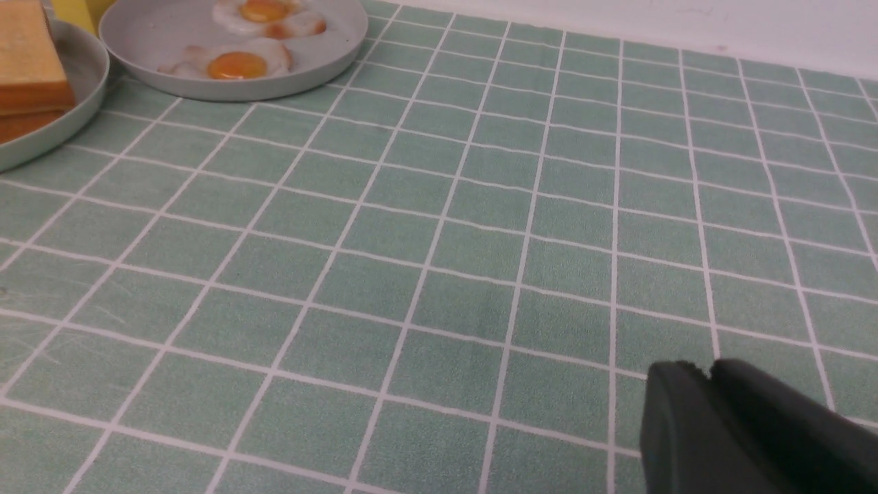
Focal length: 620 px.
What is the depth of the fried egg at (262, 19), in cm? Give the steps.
True span ~ 8.6 cm
Edge pixels: (213, 19), (324, 19)
Apparent span = 324 - 213 = 111 px
Distance = focal length * true span / apparent span = 620 * 8.6 / 111 = 48.0 cm
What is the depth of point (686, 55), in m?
0.524
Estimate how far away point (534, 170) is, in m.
0.389
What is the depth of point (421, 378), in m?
0.271
